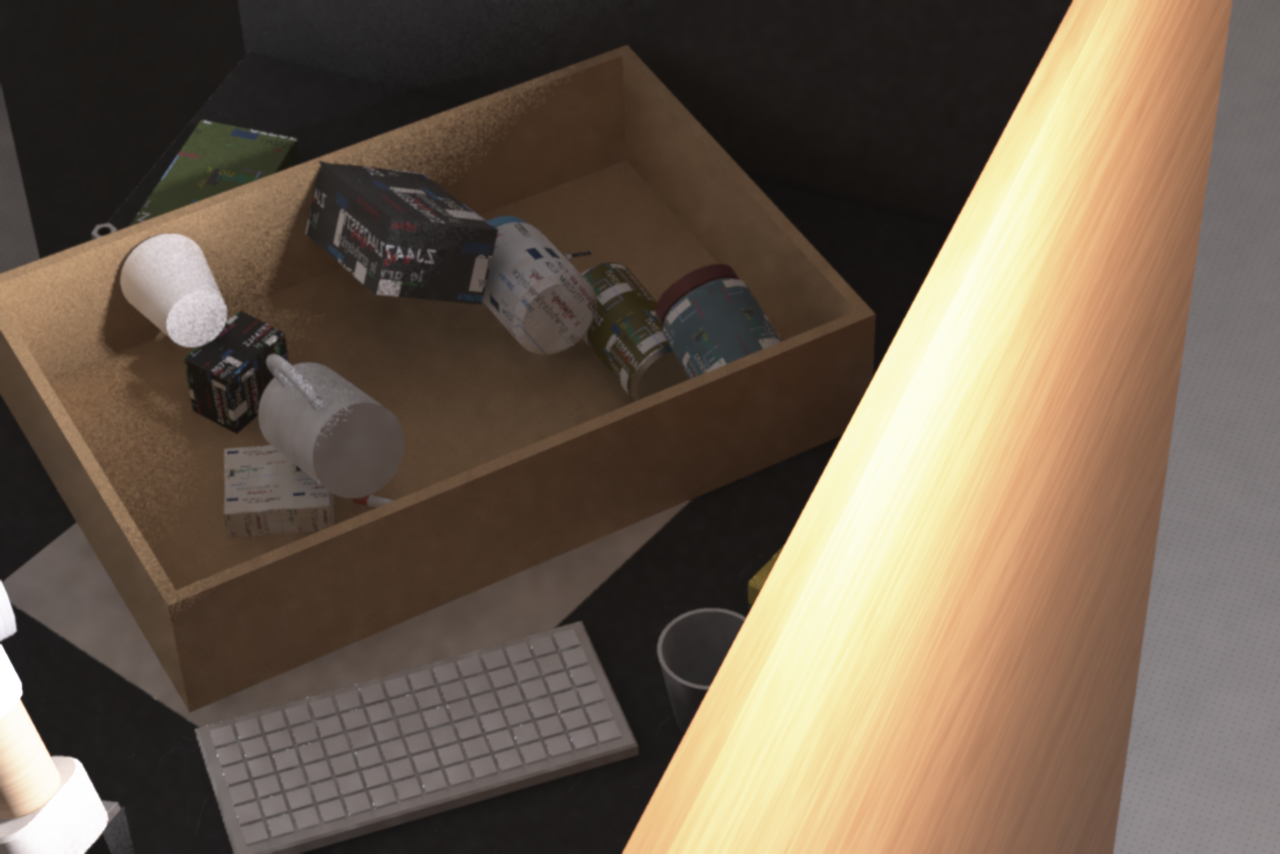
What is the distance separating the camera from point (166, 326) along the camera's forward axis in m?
2.415

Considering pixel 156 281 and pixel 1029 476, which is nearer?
pixel 1029 476

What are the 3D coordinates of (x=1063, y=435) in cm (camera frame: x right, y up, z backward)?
(30.2, -0.6, -215.4)

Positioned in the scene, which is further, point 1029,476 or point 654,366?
point 654,366

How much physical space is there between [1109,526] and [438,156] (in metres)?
0.645

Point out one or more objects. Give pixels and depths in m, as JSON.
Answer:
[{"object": "jar", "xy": [537, 289], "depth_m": 2.408}, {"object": "box", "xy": [233, 371], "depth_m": 2.417}]

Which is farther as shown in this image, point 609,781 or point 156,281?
point 156,281

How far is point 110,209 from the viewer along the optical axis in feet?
12.139

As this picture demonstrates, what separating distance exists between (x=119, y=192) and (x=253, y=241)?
1235 mm

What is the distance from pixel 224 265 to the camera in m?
2.524

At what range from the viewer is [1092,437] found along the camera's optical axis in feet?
7.478

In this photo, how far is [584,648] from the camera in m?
2.269

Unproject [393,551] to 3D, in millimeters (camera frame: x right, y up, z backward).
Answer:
(-184, -93, -2252)

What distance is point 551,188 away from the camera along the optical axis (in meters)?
2.662

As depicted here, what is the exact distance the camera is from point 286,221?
8.296 feet

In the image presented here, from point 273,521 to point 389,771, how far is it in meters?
0.267

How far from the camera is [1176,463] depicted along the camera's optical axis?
3580mm

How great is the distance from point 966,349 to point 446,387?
807 millimetres
